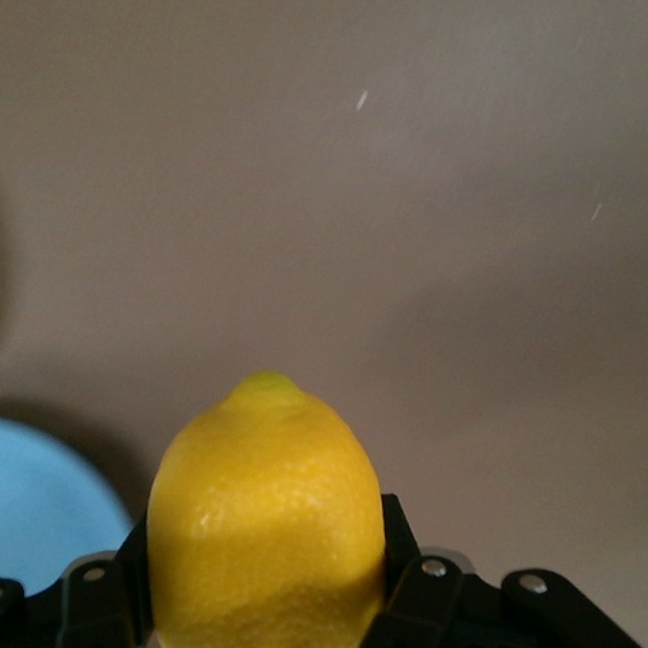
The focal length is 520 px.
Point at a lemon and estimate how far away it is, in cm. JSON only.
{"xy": [266, 532], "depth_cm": 10.9}
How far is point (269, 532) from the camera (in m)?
0.109
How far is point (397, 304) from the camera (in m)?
0.319
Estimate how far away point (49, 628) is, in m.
0.102
